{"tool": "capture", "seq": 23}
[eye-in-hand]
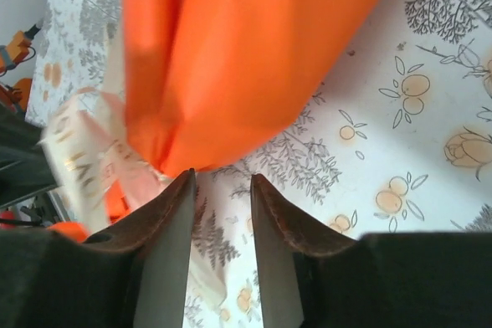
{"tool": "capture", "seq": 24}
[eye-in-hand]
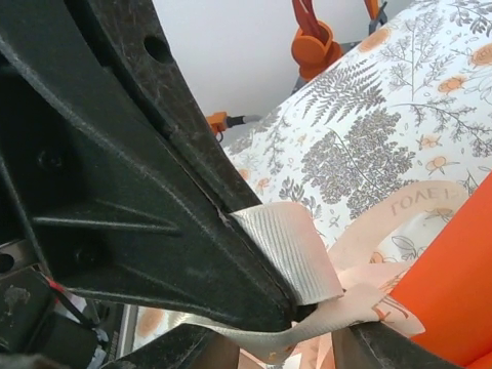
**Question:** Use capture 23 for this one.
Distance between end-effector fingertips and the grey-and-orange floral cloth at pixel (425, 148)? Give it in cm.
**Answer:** Distance is 10.1 cm.

